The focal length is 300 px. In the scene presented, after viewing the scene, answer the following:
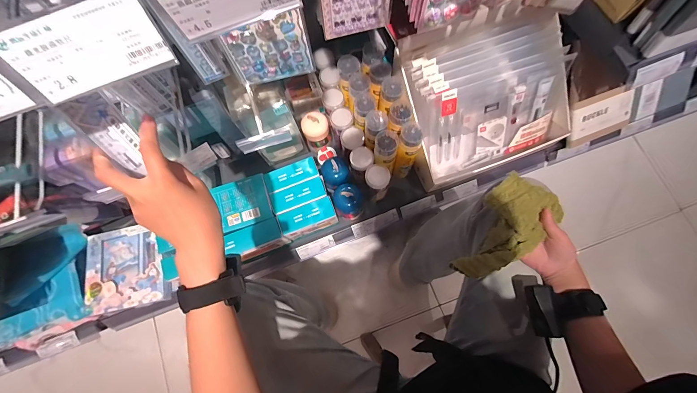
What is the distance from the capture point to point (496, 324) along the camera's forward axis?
47.9cm

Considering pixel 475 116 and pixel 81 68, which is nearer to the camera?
pixel 81 68

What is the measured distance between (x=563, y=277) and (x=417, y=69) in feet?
1.477

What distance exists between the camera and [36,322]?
2.074 feet

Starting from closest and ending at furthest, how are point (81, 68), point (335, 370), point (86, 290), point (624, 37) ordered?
point (81, 68) → point (335, 370) → point (624, 37) → point (86, 290)

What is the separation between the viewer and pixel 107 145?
0.278 m

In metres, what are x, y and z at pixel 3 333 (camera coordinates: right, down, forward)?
(-0.702, 0.278, 0.606)

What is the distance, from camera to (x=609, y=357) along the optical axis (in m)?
0.390

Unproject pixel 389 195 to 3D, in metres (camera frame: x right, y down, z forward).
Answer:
(0.103, -0.002, 0.750)

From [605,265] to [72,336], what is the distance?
1.544m

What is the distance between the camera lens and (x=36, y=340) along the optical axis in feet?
2.165

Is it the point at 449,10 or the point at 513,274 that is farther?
the point at 513,274

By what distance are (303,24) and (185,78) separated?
289mm

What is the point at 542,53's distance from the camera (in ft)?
2.020

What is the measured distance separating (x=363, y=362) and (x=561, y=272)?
0.342m

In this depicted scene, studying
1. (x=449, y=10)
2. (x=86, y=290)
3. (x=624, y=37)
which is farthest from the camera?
(x=86, y=290)

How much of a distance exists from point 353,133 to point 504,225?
37.2 cm

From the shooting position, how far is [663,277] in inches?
36.32

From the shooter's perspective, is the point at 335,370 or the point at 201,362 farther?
the point at 335,370

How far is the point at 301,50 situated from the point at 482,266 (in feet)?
1.359

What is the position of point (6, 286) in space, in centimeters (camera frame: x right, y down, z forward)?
(-68.3, 17.8, 59.4)

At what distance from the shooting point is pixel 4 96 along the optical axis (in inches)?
6.85

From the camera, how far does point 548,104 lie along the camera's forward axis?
0.698 metres
